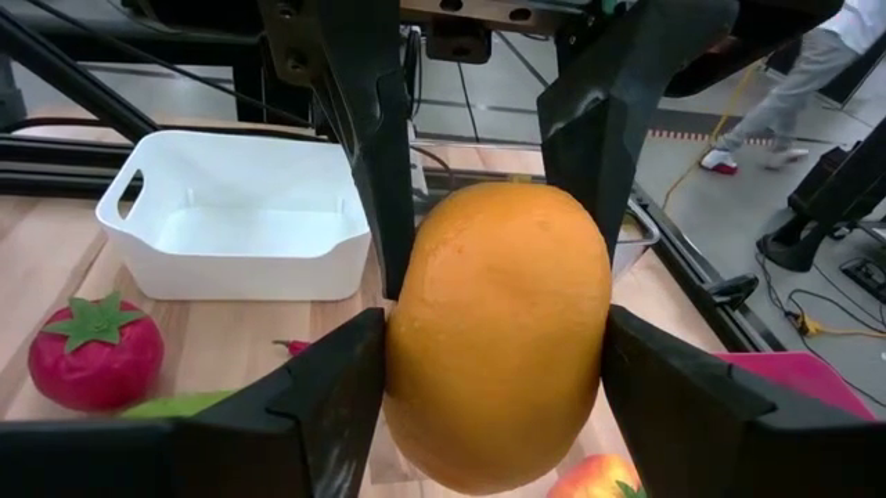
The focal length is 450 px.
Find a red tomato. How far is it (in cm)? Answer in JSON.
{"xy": [97, 378], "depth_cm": 25.4}
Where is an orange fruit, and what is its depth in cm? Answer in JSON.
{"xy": [496, 324], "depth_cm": 9.1}
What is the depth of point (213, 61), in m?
0.62
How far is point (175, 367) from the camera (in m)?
0.32
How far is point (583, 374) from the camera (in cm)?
9.5
